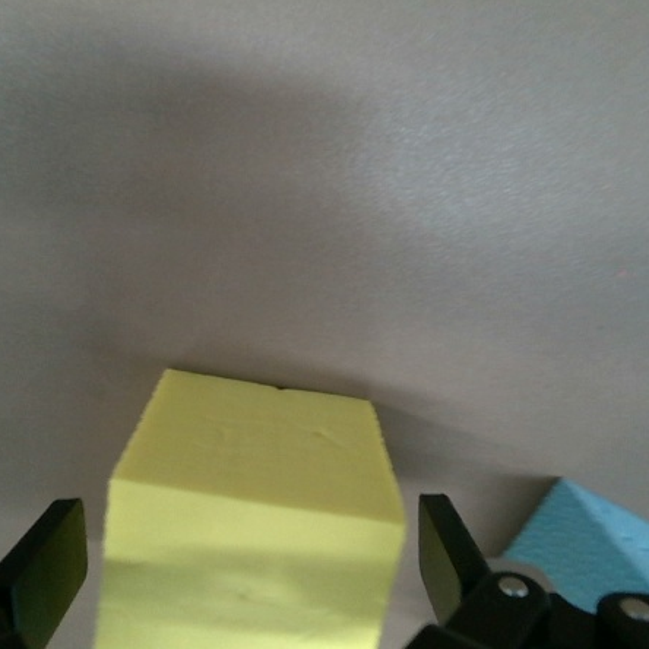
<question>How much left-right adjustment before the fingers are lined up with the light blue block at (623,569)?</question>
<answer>The left/right displacement of the light blue block at (623,569) relative to the tool tip is 9.6 cm to the right.</answer>
